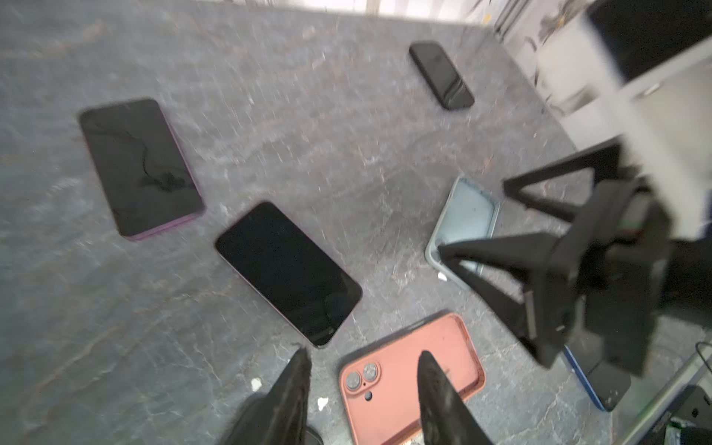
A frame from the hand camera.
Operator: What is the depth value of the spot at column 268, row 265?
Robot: ~24.7 cm
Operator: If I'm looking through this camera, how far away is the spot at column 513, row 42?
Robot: ~66.1 cm
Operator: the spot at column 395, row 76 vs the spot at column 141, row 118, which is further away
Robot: the spot at column 395, row 76
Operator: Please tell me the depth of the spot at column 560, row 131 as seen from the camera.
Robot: ~51.6 cm
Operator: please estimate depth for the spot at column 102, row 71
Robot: ~28.6 cm
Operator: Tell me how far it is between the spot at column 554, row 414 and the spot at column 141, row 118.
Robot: ~54.5 cm
